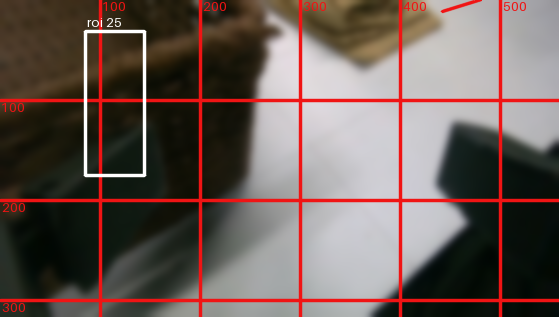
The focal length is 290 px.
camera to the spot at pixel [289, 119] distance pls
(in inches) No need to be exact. 9 inches.
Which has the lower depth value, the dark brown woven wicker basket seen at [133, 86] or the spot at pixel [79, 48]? The dark brown woven wicker basket seen at [133, 86].
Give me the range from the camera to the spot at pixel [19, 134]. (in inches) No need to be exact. 3 inches.
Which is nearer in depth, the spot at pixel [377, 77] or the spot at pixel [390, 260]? The spot at pixel [390, 260].
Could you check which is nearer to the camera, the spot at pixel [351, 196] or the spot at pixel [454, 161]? The spot at pixel [454, 161].
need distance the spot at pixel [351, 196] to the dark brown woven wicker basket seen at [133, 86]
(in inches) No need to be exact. 6 inches.
